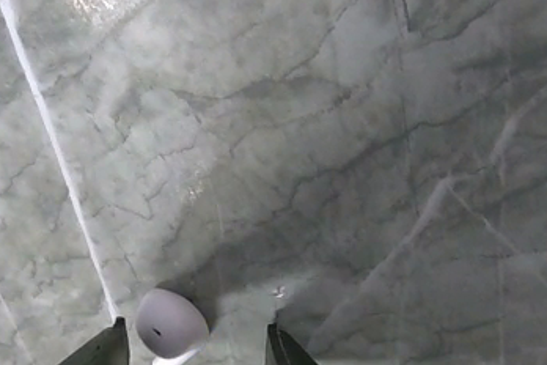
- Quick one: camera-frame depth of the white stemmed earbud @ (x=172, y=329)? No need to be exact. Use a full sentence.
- The distance from the camera to the white stemmed earbud @ (x=172, y=329) is 15 cm.
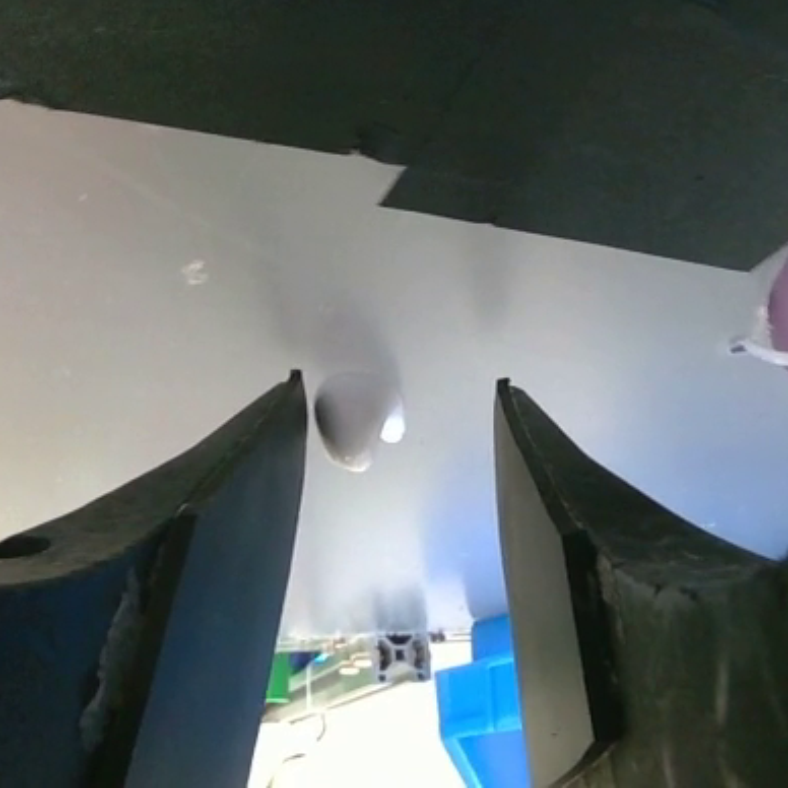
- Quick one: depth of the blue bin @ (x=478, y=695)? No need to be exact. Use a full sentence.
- The distance from the camera to the blue bin @ (x=478, y=695) is 40 cm.
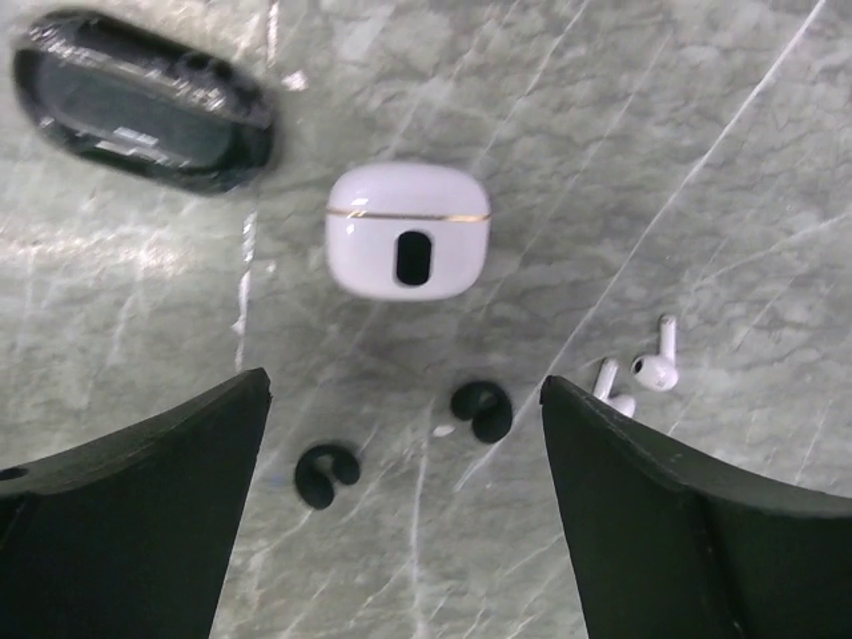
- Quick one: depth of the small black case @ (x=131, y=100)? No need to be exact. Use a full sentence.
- The distance from the camera to the small black case @ (x=131, y=100) is 14 cm.
